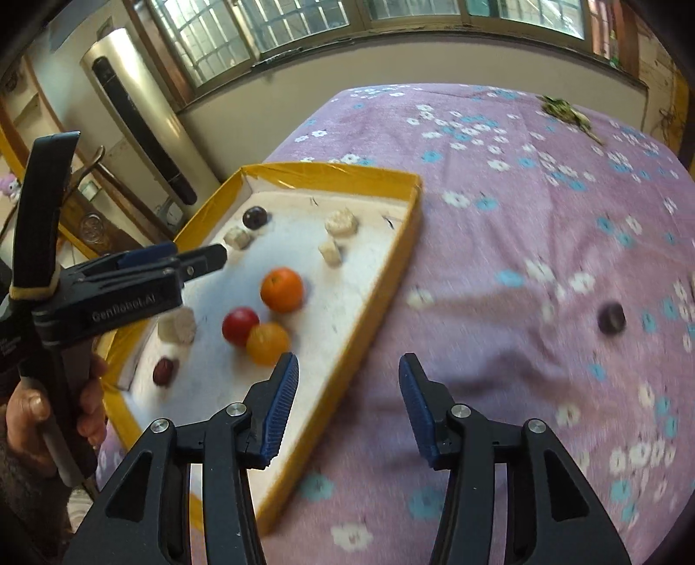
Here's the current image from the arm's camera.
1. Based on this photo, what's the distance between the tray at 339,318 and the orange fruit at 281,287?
Approximately 0.049m.
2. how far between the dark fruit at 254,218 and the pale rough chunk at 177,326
Roughly 0.139m.
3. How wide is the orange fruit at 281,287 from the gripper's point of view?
About 0.034m.
